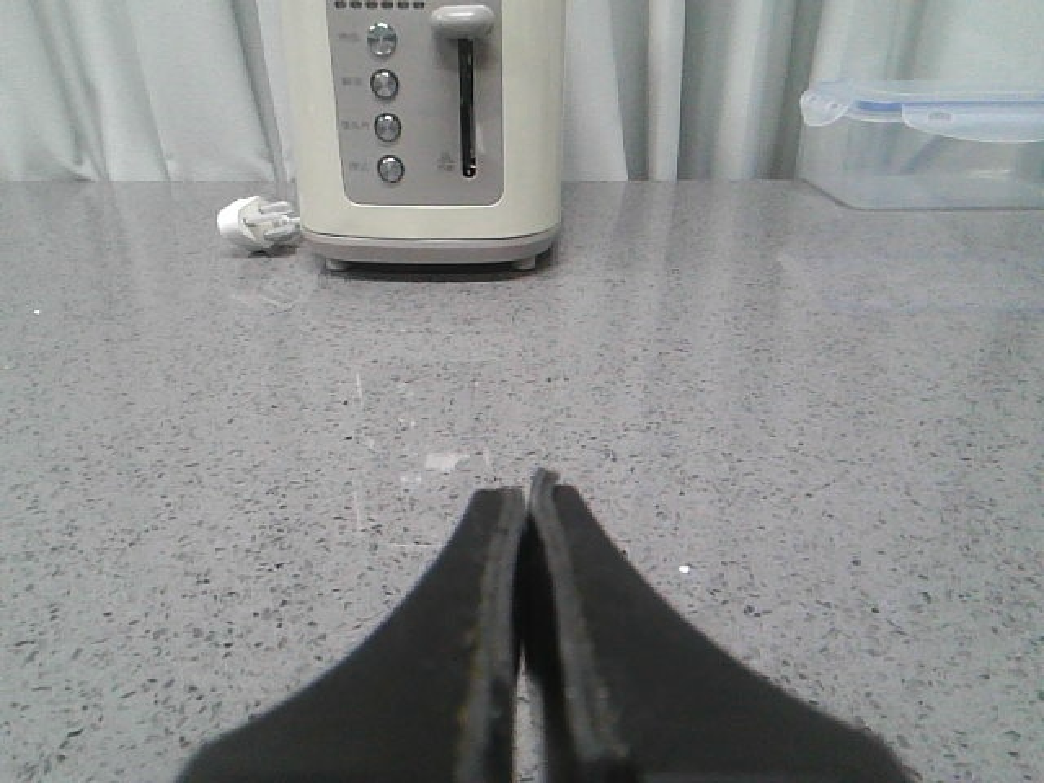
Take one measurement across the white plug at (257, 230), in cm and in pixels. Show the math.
True size ~ 3.4 cm
Edge pixels: (257, 196), (257, 252)
Size in pixels = 252 - 196 = 56 px
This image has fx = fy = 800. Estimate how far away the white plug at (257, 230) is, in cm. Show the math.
Depth = focal length * true size / size in pixels = 800 * 3.4 / 56 = 48.6 cm
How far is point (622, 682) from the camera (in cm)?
6.9
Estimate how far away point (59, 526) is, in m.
0.249
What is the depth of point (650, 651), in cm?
7.4
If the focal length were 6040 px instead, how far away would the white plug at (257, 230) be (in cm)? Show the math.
Depth = focal length * true size / size in pixels = 6040 * 3.4 / 56 = 366.7 cm
